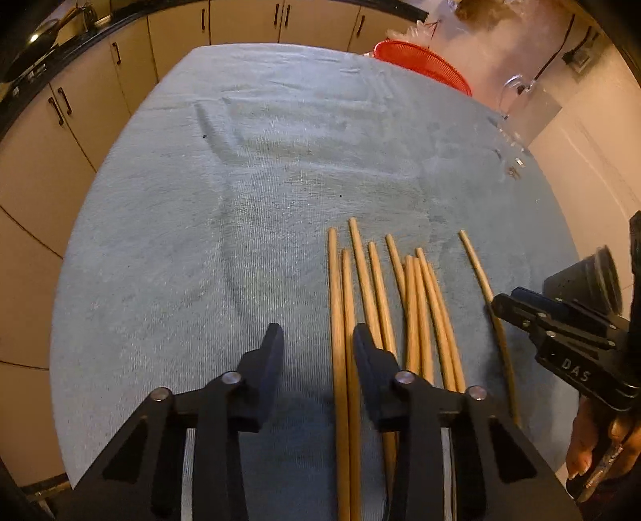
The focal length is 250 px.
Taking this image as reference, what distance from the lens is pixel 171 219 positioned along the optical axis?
0.147 metres

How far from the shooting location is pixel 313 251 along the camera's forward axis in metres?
0.158

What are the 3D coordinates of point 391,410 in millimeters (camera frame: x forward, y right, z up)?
(65, 23, -45)

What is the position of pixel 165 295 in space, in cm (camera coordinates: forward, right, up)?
(12.9, -9.3, -1.7)

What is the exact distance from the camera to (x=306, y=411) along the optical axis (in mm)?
122

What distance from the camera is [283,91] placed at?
224mm

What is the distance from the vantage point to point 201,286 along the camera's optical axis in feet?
0.446

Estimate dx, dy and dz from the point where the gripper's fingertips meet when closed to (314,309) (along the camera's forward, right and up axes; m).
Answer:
(0.014, -0.002, 0.009)

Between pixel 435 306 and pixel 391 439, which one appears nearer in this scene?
pixel 391 439

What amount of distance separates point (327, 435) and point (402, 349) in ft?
0.233

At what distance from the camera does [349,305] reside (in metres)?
0.147

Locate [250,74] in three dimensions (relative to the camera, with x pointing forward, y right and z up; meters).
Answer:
(0.233, -0.085, 0.243)

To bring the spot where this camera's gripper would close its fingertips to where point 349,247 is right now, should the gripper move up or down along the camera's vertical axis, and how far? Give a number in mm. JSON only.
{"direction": "up", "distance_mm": 48}

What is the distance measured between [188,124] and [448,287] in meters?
0.270

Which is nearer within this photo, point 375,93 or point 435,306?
point 435,306

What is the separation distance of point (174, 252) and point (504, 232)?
0.308m

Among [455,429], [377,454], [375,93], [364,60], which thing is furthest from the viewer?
[364,60]

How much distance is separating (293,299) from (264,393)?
2.86 inches

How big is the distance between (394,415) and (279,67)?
0.374 meters

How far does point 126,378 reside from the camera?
0.104 metres

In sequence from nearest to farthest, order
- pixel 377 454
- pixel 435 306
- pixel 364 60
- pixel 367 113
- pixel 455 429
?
pixel 455 429
pixel 377 454
pixel 435 306
pixel 367 113
pixel 364 60

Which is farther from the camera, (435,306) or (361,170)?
(361,170)

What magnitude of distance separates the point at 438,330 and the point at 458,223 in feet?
0.348

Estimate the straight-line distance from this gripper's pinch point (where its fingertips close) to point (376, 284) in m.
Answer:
0.051

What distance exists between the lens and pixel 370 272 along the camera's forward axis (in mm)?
162

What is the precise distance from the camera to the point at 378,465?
4.47 inches

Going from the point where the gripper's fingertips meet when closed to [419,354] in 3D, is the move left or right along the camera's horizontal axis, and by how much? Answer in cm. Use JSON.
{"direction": "right", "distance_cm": 6.5}
